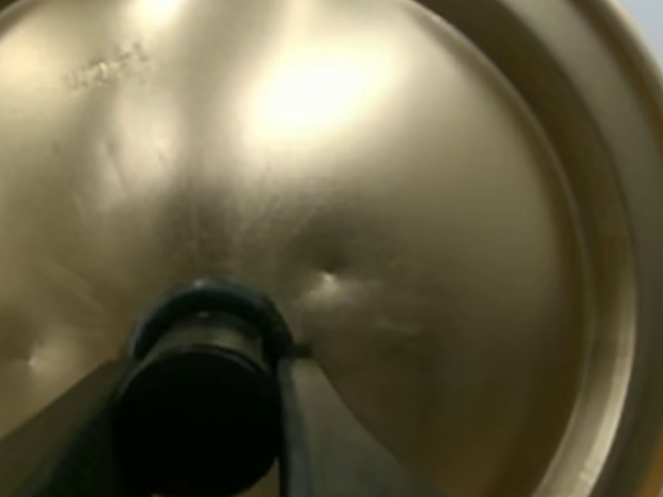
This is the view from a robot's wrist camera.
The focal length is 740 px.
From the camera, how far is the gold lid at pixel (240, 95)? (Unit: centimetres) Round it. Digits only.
15
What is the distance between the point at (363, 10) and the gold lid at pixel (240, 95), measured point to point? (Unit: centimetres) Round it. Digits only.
3
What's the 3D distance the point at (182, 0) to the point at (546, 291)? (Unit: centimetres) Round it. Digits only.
10
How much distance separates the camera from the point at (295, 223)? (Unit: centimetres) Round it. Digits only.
15
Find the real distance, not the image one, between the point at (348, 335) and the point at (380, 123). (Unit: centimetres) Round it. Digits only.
4
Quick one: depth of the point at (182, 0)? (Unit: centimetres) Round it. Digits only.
15
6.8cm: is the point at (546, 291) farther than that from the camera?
yes
